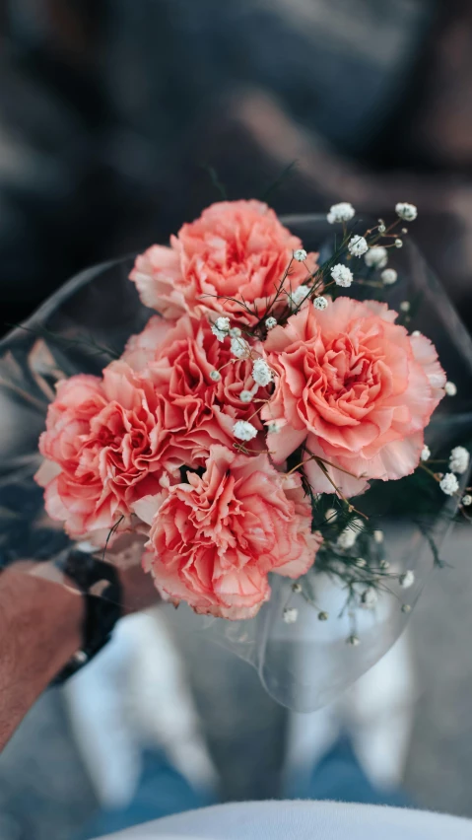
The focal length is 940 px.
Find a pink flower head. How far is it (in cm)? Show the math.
Location: (351, 392)
Edge pixels: (331, 304), (365, 487)
Span in pixels = √((365 - 331)² + (487 - 304)²) = 186 px
True span ≈ 6.9 cm
Depth = focal length × true span / span in pixels = 940 × 6.9 / 186 = 34.9 cm
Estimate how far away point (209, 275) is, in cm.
36.8
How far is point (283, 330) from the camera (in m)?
0.351
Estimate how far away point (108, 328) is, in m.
0.481
